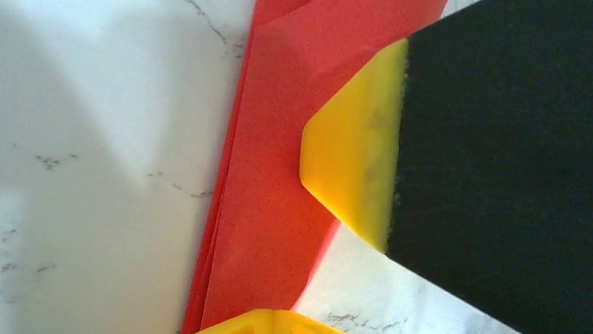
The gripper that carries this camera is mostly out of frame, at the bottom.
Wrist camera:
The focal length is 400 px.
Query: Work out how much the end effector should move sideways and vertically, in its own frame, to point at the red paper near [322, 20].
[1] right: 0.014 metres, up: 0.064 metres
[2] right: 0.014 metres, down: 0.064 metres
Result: 1
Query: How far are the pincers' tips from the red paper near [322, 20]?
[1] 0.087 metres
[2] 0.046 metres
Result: 1
